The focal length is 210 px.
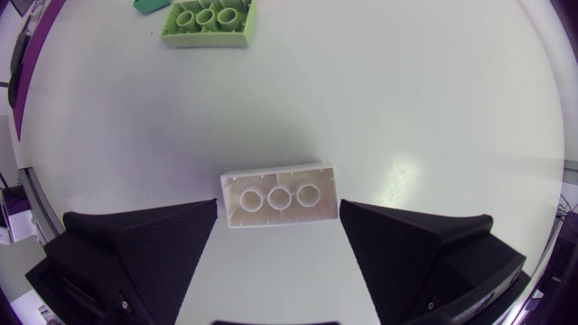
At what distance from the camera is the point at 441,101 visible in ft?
0.411

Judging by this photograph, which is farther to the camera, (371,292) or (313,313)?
(313,313)

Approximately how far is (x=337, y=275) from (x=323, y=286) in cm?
1.5

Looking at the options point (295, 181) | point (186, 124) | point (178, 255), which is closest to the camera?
point (178, 255)

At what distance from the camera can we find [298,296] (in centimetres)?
13.7

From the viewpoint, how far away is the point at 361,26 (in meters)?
0.125

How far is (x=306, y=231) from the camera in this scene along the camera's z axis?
13.4 cm

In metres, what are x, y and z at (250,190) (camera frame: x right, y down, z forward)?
(-0.017, 0.021, 0.112)

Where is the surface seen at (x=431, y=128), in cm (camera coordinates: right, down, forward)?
(11.5, -1.8, 12.7)

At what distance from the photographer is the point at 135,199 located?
5.44 inches

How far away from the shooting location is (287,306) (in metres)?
0.138

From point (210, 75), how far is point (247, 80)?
2.7 centimetres

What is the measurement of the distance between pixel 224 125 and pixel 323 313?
0.177 m

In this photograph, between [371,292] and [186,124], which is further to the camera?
[186,124]

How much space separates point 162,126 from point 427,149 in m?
0.201

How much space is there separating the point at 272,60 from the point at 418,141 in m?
0.120

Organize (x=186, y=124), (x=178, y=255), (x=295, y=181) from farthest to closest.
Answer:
(x=186, y=124) > (x=295, y=181) > (x=178, y=255)

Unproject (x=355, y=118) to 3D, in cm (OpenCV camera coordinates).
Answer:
(4.9, -2.2, 12.9)

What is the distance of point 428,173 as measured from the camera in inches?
5.07

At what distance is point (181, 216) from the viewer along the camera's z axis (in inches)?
2.94

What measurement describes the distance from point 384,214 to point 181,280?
8.9cm

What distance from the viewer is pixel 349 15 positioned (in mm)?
125

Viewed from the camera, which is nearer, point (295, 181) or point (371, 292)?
point (371, 292)
